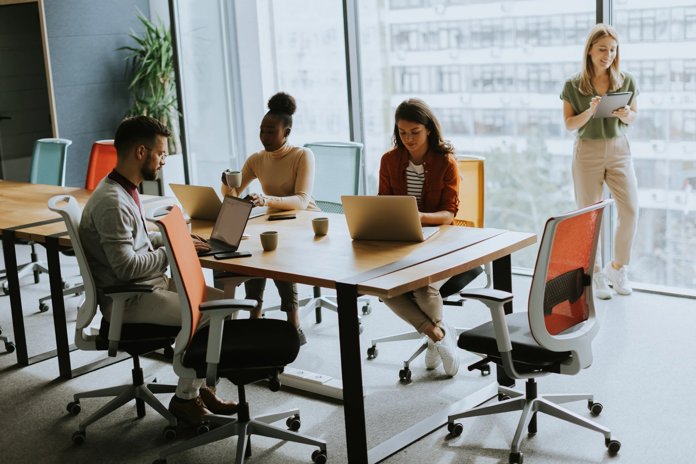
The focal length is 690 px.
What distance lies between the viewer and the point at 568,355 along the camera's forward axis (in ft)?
7.80

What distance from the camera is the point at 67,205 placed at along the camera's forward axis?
278cm

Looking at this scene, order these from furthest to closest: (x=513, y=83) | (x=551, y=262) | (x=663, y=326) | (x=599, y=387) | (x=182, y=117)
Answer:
(x=182, y=117) > (x=513, y=83) > (x=663, y=326) > (x=599, y=387) > (x=551, y=262)

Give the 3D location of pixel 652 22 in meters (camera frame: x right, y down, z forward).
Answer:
(1.84, -1.27, 4.19)

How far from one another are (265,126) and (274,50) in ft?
8.03

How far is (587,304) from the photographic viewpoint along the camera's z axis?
2551mm

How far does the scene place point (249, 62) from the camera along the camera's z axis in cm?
618

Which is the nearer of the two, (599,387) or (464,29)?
(599,387)

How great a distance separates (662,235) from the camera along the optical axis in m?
4.41

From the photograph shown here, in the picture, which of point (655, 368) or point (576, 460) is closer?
point (576, 460)

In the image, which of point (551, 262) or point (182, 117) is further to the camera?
point (182, 117)

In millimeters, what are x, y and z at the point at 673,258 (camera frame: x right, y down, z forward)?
(2074, 171, 4395)

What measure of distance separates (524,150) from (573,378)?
2040 millimetres

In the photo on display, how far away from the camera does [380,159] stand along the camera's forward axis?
18.0 feet

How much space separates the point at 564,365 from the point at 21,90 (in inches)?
254

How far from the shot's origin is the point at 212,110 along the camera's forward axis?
6441 millimetres

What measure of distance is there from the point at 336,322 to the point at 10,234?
1.87 metres

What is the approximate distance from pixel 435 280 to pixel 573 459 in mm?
829

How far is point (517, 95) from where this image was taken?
4723mm

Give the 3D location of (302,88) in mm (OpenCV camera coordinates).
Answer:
(-386, -1223, 5875)

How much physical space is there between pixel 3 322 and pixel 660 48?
14.7 feet

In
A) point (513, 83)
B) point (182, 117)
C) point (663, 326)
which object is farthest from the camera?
point (182, 117)

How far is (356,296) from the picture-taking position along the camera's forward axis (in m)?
2.35
